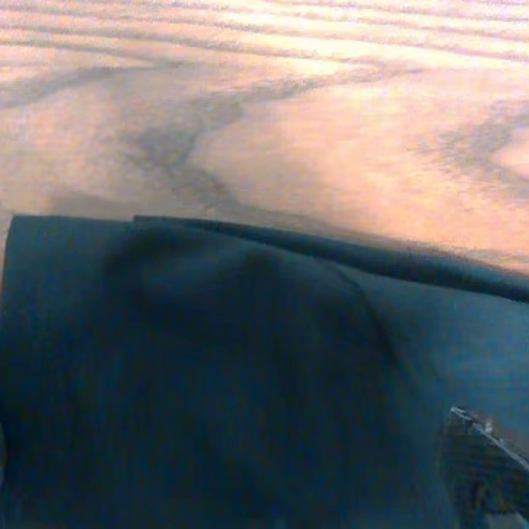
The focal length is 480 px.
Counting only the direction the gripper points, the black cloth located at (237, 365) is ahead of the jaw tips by 1.7 inches.
